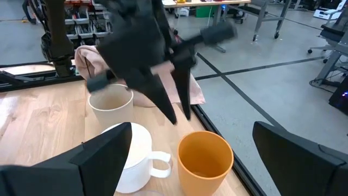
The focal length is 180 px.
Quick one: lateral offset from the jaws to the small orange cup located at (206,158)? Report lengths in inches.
Looks like 1.7 inches right.
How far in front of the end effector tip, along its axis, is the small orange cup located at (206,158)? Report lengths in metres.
Approximately 0.143 metres.
